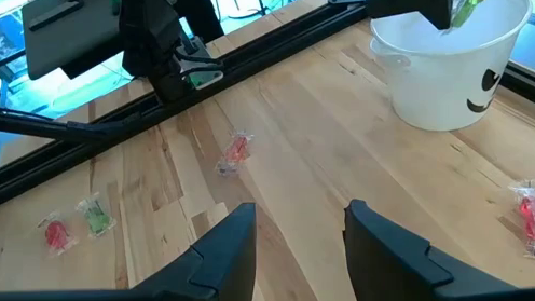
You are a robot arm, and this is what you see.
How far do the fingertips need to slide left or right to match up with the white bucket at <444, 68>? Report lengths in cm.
From here, 15.2 cm to the right.
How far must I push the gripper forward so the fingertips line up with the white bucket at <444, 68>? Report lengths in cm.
About 23.9 cm, forward only.
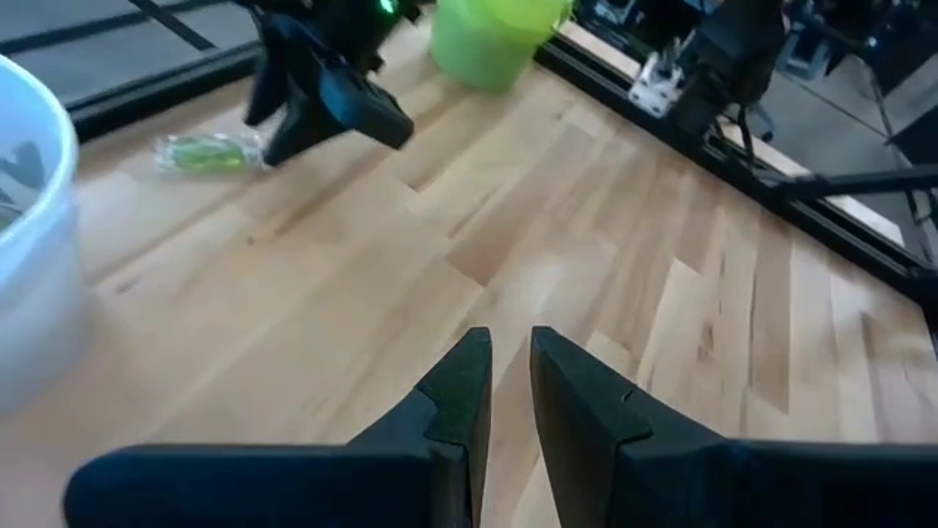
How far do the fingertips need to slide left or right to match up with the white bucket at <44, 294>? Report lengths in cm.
From here, 18.6 cm to the left.
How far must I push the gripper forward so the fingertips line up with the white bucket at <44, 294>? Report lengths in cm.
About 8.1 cm, forward only.
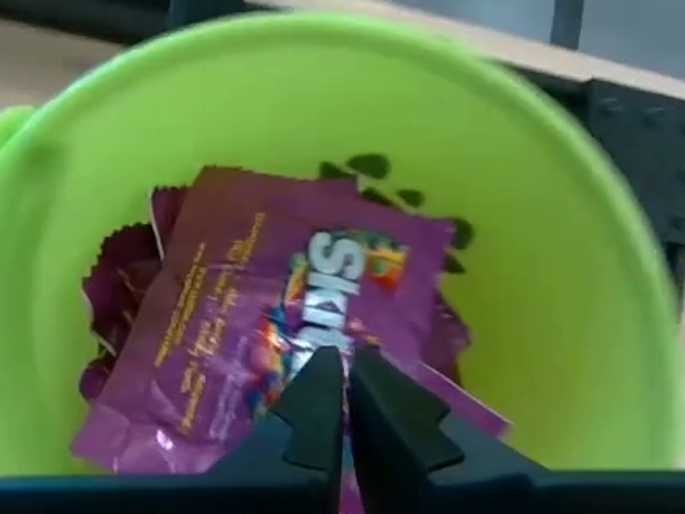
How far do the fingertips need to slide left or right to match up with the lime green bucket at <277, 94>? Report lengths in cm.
From here, 1.6 cm to the left.
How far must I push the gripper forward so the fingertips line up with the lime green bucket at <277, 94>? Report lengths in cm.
About 2.3 cm, forward only.
